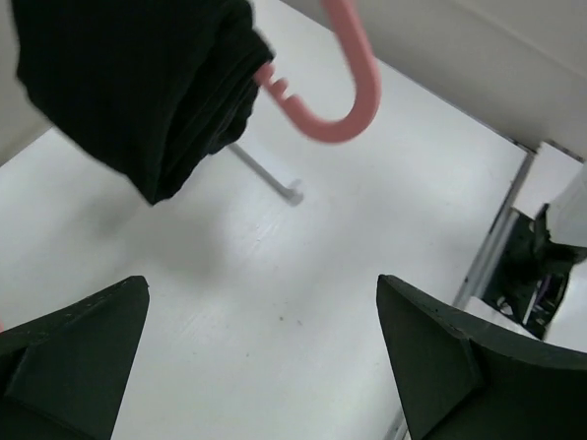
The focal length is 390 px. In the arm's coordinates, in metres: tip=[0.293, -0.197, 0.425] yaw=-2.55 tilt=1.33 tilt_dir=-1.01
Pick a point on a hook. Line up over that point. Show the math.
Hook: pixel (352, 120)
Where the gripper would land: (233, 382)
Gap right in the picture ≈ 0.067 m
Gap up in the picture ≈ 0.141 m
Picture right, in the arm's axes = (cos(yaw), sin(yaw)) = (cos(-2.55), sin(-2.55)) = (-0.830, -0.558)
Picture up, in the arm's axes = (-sin(yaw), cos(yaw)) = (0.558, -0.830)
Move = gap right × picture right + gap up × picture up = 0.067 × (-0.830, -0.558) + 0.141 × (0.558, -0.830) = (0.023, -0.154) m
New position = tip + move = (0.293, -0.197) + (0.023, -0.154) = (0.316, -0.351) m
Length of the move = √(0.023² + (-0.154)²) = 0.156 m
Lined up before the move (within 0.02 m)? 0.156 ≥ 0.02, so no
